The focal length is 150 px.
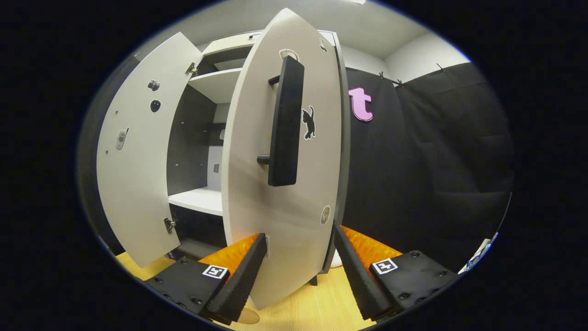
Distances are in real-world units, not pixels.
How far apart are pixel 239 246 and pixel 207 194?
43.2 centimetres

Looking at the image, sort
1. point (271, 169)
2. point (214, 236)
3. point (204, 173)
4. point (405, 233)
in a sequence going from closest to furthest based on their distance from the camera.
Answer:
point (271, 169) → point (214, 236) → point (204, 173) → point (405, 233)

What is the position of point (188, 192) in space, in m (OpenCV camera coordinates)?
(-0.387, 0.097, 0.429)

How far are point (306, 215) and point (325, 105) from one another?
234 mm

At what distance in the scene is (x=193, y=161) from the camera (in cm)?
47.4

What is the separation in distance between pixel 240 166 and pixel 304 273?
0.309m

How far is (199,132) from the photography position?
0.496 metres

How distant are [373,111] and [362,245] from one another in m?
0.971

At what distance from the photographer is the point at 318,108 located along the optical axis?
23.6 centimetres

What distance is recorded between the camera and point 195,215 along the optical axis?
48.0 cm

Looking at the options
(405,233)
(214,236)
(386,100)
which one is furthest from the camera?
(386,100)

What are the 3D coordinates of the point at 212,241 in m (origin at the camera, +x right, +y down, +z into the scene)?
(-0.320, 0.319, 0.440)

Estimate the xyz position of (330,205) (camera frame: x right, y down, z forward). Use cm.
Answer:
(8.1, 9.1, 30.4)

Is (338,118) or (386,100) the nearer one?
(338,118)

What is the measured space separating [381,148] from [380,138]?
0.074m

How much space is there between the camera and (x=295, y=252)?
21.4 cm

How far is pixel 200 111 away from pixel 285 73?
53.3 centimetres

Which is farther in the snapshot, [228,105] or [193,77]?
[228,105]

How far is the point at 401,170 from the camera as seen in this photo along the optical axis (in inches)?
30.97

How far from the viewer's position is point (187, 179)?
0.437m

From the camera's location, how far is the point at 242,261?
0.285 feet

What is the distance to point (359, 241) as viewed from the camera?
106mm

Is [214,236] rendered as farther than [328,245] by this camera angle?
Yes
